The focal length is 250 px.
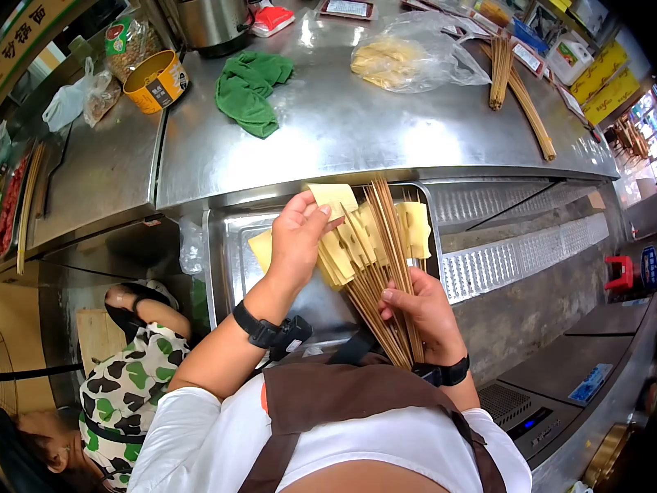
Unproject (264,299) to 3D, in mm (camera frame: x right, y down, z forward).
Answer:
(-73, 61, 279)

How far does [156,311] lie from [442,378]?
1.870 ft

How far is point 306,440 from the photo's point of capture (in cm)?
16.0

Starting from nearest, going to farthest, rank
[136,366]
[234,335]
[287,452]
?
1. [287,452]
2. [234,335]
3. [136,366]

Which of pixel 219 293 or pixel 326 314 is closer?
pixel 219 293

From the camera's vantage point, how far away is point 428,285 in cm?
31.7

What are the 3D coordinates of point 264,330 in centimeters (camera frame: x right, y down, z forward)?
(-7.5, 10.0, 28.2)

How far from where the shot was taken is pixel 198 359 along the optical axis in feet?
0.85

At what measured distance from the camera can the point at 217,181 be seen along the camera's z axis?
332mm

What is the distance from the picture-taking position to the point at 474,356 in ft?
3.60

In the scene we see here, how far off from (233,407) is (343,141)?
1.203 feet

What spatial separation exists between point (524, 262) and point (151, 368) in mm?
1759

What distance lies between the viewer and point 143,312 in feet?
1.49

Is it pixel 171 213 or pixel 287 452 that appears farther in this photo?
pixel 171 213

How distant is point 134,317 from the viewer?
1.534 feet

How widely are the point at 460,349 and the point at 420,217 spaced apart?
0.21 metres

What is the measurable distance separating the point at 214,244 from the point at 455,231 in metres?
1.20

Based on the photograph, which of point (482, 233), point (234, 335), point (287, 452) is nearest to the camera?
point (287, 452)

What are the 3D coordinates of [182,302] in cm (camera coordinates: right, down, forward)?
(-70.5, 27.5, 105.6)

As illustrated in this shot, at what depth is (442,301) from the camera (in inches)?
11.88

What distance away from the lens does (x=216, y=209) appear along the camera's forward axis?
0.39 metres

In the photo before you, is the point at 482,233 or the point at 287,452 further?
the point at 482,233

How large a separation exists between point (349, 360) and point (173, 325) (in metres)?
0.37
